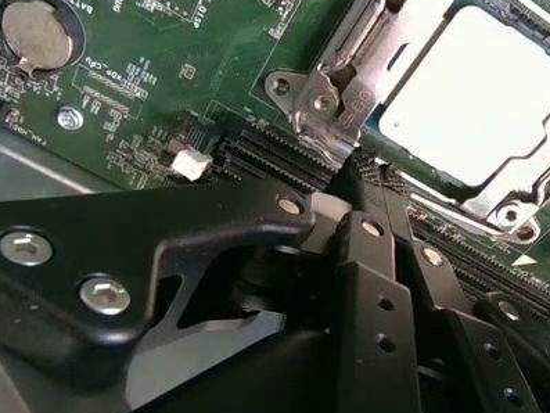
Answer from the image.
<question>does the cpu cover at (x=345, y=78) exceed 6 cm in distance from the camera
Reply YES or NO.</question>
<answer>YES.</answer>
